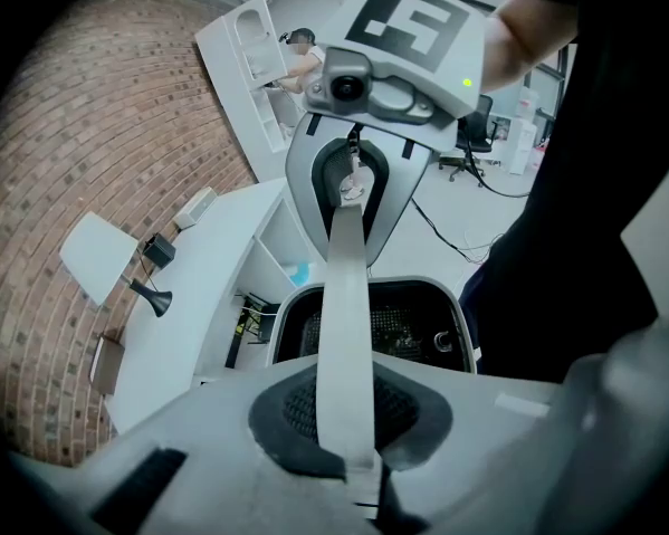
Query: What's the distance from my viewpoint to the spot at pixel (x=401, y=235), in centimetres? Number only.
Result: 136.3
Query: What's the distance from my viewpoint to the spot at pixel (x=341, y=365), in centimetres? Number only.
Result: 6.5
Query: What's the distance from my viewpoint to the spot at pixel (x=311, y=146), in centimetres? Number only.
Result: 9.9
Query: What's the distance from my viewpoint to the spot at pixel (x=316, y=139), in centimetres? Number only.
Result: 9.7
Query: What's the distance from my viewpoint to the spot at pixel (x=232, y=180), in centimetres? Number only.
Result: 116.8
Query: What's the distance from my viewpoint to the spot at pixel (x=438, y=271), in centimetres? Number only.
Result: 108.7
